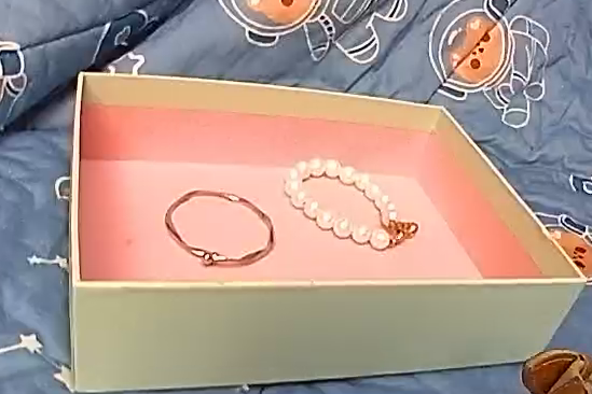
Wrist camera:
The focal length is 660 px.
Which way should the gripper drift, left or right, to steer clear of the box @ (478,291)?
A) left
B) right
A)
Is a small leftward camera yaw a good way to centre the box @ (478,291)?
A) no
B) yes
A)
